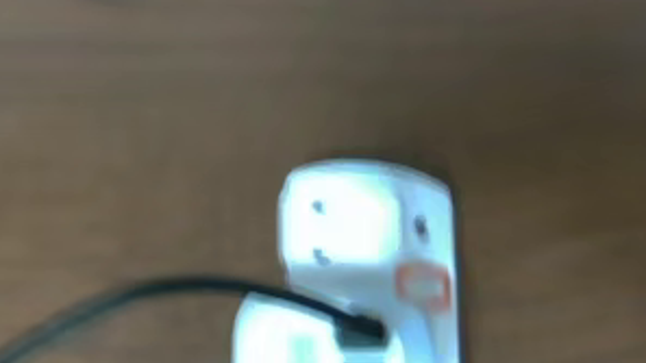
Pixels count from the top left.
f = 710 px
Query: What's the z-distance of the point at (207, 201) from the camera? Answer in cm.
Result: 32.3cm
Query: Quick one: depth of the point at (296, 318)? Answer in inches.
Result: 9.6in
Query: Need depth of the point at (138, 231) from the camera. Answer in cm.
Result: 31.9cm
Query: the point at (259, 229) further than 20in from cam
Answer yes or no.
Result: no
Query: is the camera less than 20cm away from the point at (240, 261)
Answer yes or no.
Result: no
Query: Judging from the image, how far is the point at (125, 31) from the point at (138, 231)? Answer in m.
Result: 0.105m
